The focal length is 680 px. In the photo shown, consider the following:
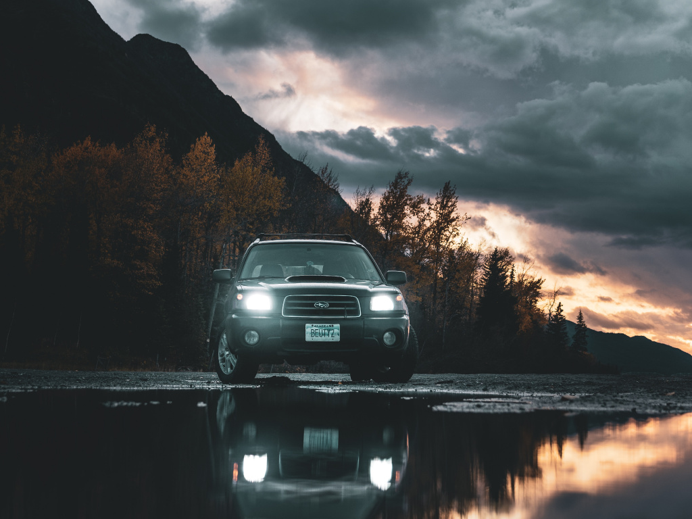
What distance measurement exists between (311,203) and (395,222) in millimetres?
7778

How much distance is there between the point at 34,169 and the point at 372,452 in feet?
177

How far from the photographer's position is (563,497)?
302cm

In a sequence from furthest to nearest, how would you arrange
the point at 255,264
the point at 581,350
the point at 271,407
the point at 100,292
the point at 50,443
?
the point at 581,350 → the point at 100,292 → the point at 255,264 → the point at 271,407 → the point at 50,443

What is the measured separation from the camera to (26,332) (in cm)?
4865

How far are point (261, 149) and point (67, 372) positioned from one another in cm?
3814

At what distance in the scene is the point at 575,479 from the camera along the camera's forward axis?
133 inches

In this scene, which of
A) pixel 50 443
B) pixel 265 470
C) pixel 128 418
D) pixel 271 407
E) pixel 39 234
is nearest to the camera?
pixel 265 470

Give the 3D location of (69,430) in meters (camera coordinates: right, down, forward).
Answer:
(-2.02, 1.25, 4.81)

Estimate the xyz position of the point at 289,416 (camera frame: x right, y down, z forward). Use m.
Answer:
(-0.50, 1.38, 5.93)

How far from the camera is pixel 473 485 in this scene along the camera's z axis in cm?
328

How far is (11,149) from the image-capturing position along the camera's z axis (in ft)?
171

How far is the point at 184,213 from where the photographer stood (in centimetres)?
4677

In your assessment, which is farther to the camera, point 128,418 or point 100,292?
point 100,292

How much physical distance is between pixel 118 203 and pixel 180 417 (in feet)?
139

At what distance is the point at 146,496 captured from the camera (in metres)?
2.91

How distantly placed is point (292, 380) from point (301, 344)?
306 cm

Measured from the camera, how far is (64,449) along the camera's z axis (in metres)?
3.99

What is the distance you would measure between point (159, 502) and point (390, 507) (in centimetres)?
97

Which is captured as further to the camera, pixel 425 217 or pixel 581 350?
pixel 581 350

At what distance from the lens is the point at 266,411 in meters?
6.33

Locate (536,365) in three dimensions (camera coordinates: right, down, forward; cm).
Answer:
(1232, 688, 4488)
